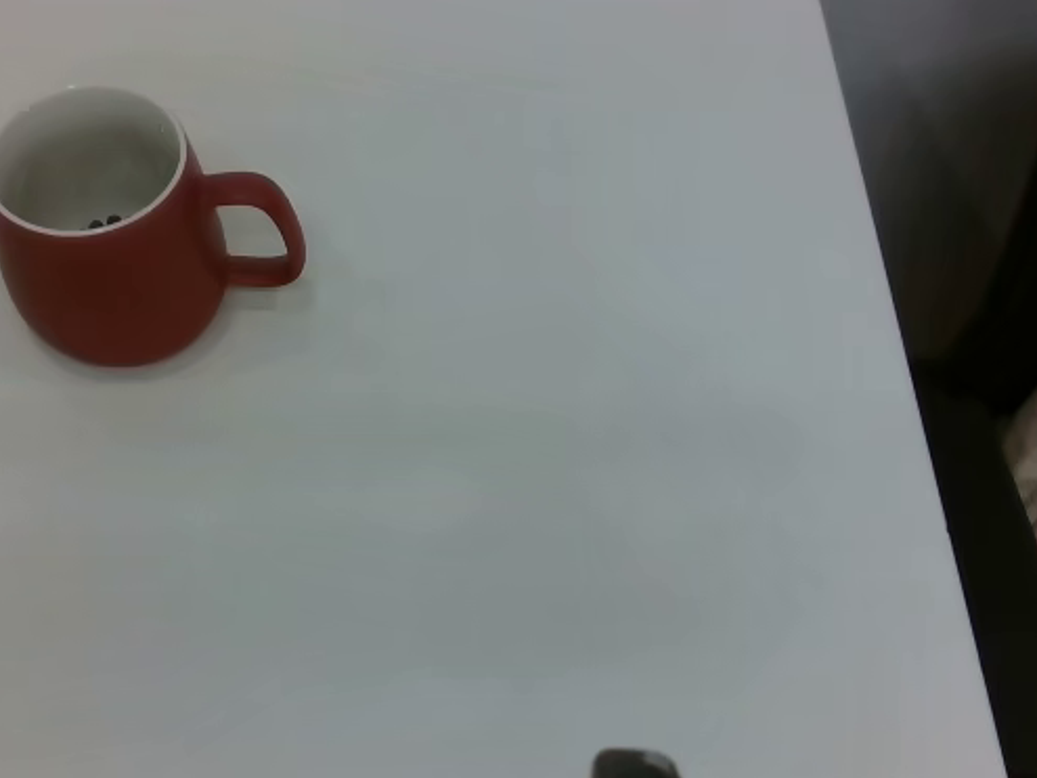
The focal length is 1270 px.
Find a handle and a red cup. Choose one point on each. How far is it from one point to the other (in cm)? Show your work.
Handle: pixel (225, 187), depth ≈ 53.5 cm
Red cup: pixel (118, 265), depth ≈ 50.0 cm
Gap across the image ≈ 5.3 cm
Depth gap = 53.5 - 50.0 = 3.5 cm
Distance = √(gap across the image² + depth gap²) = √(5.3² + 3.5²) = 6.4 cm
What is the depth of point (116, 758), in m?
0.476
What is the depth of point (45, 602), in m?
0.503
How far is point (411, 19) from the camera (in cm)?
65.5
